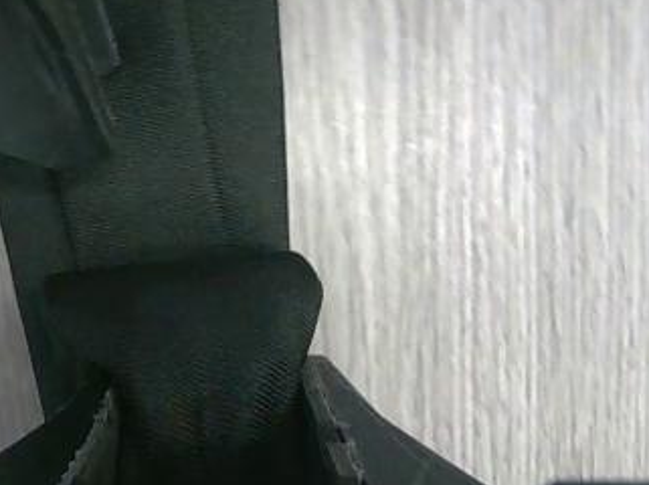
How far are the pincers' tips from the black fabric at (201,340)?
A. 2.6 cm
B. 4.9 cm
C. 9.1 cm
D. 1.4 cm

D

